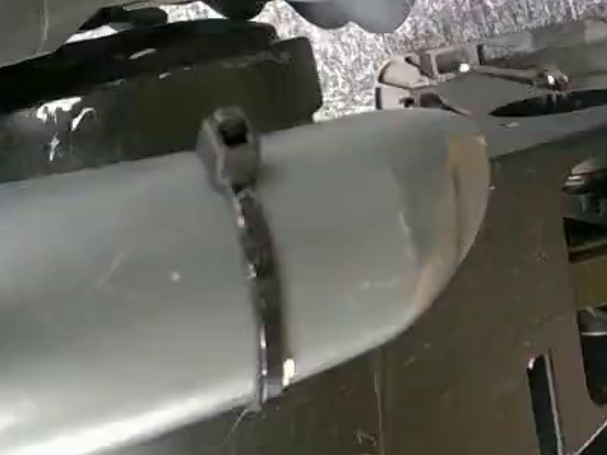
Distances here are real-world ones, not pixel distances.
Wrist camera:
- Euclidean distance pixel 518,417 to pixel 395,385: 3.9 cm.
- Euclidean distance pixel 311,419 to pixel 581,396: 8.1 cm.
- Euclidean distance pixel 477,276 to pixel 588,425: 5.7 cm.
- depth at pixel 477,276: 14.5 cm.
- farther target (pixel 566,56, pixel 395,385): Pixel 566,56.
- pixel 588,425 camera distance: 17.1 cm.
